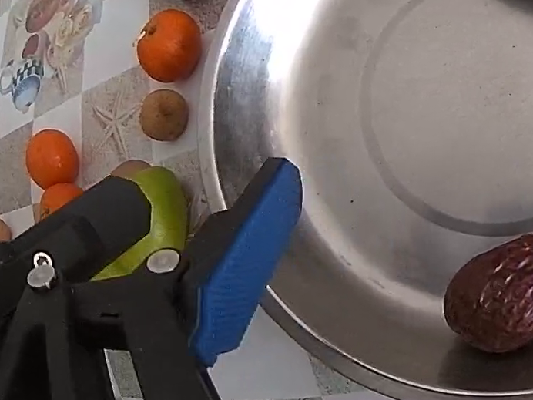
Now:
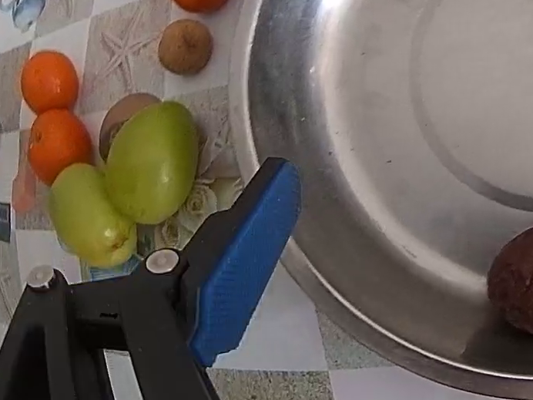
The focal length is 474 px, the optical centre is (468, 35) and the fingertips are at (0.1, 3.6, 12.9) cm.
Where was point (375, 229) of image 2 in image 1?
[343, 266]
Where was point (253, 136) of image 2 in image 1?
[223, 193]
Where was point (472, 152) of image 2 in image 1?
[426, 185]
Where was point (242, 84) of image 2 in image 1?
[209, 146]
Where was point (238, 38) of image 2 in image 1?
[202, 105]
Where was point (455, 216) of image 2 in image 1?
[416, 246]
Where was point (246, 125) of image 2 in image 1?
[217, 183]
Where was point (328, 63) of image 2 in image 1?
[288, 117]
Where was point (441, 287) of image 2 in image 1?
[407, 314]
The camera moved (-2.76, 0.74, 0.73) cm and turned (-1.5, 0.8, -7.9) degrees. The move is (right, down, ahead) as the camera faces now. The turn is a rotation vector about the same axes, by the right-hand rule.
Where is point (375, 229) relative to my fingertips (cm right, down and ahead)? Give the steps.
Match in image 1: (343, 266)
Lens distortion: too large to triangulate
Depth by eye ≈ 15.5 cm
Right of the camera ≈ -3.3 cm
Down from the camera ≈ 6.8 cm
Offset = (right, down, depth) − fingertips = (-3.3, 6.8, 15.5) − (0.1, 3.6, 12.9) = (-3.4, 3.2, 2.6) cm
Would closing now pinch that exact spot? no
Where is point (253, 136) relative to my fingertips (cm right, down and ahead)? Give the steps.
Match in image 1: (223, 193)
Lens distortion: too large to triangulate
Depth by eye ≈ 14.4 cm
Right of the camera ≈ -7.2 cm
Down from the camera ≈ 3.4 cm
Offset = (right, down, depth) − fingertips = (-7.2, 3.4, 14.4) − (0.1, 3.6, 12.9) = (-7.3, -0.2, 1.5) cm
Would closing now pinch that exact spot? no
